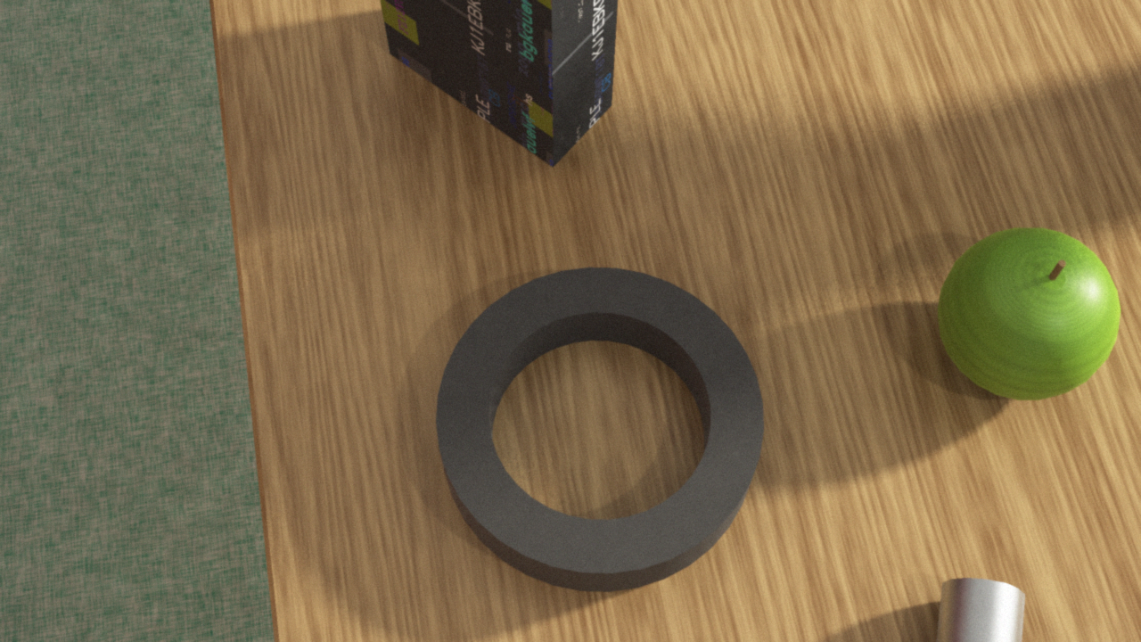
How far back from the lens is the spot at <441, 130>? Tell me briefly.
About 0.559 metres.
At what distance from the camera does the spot at <442, 17> appear? Tell me briefly.
Close to 0.518 metres.
Depth estimate for the spot at <63, 206>, please. Tell me briefly.
About 1.347 metres from the camera.
When you look at this photo, can you tell me which of the two, the spot at <1010, 344> or the spot at <27, 250>, is positioned farther away from the camera that took it? Tell me briefly.
My answer is the spot at <27, 250>.
What distance is the spot at <1104, 187> from the camera at? Tell me briefly.
It's about 0.550 metres away.
